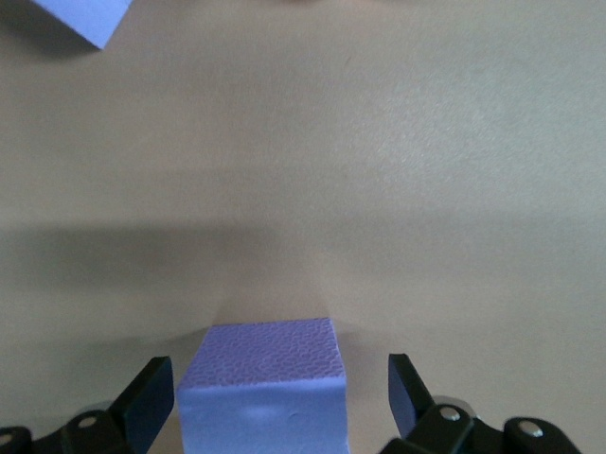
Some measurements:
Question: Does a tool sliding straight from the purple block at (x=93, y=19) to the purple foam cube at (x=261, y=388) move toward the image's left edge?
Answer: no

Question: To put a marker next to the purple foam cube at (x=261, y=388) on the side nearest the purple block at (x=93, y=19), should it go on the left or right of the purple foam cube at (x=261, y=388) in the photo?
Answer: left

